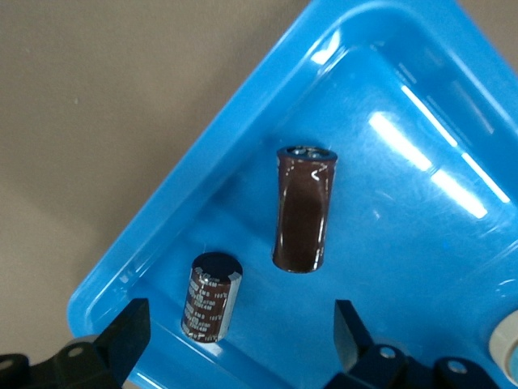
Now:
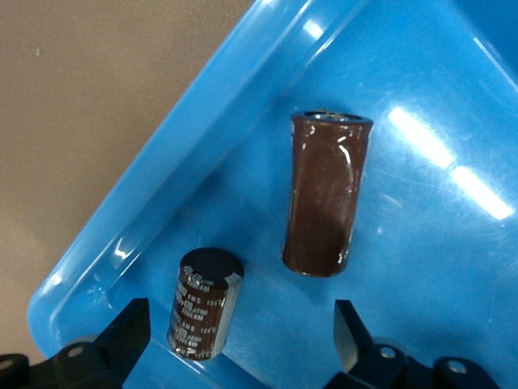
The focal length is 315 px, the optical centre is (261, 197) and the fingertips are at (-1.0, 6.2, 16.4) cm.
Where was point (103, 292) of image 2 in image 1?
[125, 291]
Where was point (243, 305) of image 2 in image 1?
[242, 298]
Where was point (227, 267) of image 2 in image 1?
[230, 267]
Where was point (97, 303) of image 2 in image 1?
[120, 300]
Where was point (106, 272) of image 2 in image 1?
[129, 275]
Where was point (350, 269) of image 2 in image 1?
[326, 266]
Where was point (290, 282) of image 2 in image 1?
[279, 277]
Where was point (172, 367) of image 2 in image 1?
[183, 352]
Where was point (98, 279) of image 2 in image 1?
[122, 281]
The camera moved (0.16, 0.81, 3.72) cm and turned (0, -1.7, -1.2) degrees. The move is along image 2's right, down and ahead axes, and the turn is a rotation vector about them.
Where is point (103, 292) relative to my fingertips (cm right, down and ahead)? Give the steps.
Match in image 1: (125, 291)
Lens distortion: small
With the camera's turn undone = (125, 291) rotated by (0, 1.7, 1.2) degrees = (134, 287)
Parallax in x = 134 − 103 = 31 px
Pixels from centre = 134 − 261 = -127 px
Depth = (focal length × move right − pixels from centre × move ahead) ÷ parallax = (315 × 0.16 − (-127) × 3.72) ÷ 31 = (50.4 − (-472.44)) ÷ 31 = 522.84 ÷ 31 = 16.9 cm
Right of the camera = (x − centre x) × depth ÷ focal length = (103 − 261) × 16.9 ÷ 315 = -8.5 cm
Down from the camera = (y − centre y) × depth ÷ focal length = (292 − 197) × 16.9 ÷ 315 = 5.1 cm
From the fingertips = (right, down, depth) − fingertips = (-8.5, 5.1, 16.9) − (-1.0, 6.2, 16.4) = (-7.5, -1.1, 0.5) cm
Would closing now pinch that exact spot? no
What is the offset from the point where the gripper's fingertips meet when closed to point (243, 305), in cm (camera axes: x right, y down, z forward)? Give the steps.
Match in image 1: (242, 298)
Lens distortion: small
With the camera's turn undone = (242, 298) rotated by (0, 1.7, 1.2) degrees = (249, 298)
Parallax in y = 298 − 305 = -7 px, too small to triangulate
Estimated depth ≈ 16.9 cm
Right of the camera = (x − centre x) × depth ÷ focal length = (243 − 261) × 16.9 ÷ 315 = -1.0 cm
Down from the camera = (y − centre y) × depth ÷ focal length = (305 − 197) × 16.9 ÷ 315 = 5.8 cm
From the fingertips = (right, down, depth) − fingertips = (-1.0, 5.8, 16.9) − (-1.0, 6.2, 16.4) = (0.0, -0.4, 0.5) cm
Would closing now pinch that exact spot? maybe
